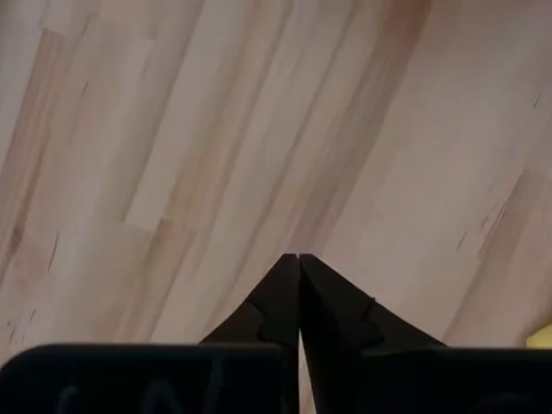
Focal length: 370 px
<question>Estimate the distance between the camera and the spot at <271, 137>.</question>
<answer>Around 26.2 cm</answer>
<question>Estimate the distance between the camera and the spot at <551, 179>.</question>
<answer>Around 27.8 cm</answer>
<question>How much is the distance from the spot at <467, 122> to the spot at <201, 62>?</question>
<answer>Around 19.2 cm</answer>
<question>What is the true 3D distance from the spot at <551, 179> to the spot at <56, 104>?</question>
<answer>Around 35.8 cm</answer>
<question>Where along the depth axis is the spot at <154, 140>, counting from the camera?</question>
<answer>Around 25.7 cm</answer>
